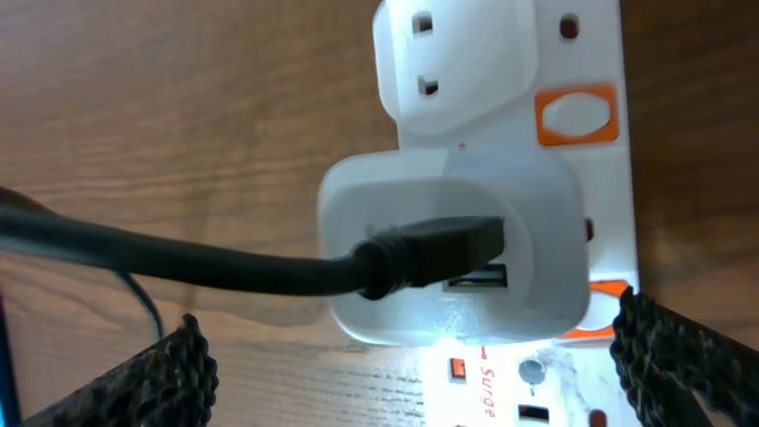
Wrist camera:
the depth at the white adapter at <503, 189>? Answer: 8.5 centimeters
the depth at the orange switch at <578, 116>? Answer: 10.8 centimeters
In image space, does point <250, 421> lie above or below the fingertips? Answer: below
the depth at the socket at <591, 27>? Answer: 10.6 centimeters
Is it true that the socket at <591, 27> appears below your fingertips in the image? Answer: no
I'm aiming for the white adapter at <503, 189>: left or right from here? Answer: right
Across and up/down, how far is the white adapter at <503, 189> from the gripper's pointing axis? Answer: 2.2 centimeters to the right; 3.8 centimeters up
